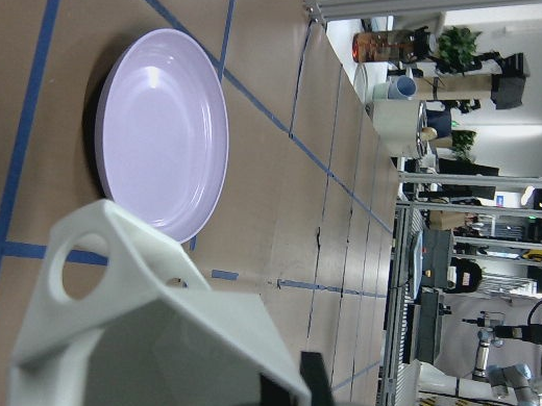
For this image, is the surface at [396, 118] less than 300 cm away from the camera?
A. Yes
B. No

A. Yes

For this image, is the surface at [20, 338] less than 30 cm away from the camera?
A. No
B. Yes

B. Yes

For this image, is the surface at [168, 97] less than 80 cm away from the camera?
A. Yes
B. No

A. Yes

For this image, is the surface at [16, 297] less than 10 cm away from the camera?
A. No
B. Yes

A. No

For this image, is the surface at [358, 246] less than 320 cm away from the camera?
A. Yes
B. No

A. Yes

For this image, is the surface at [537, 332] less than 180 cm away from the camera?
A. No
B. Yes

B. Yes

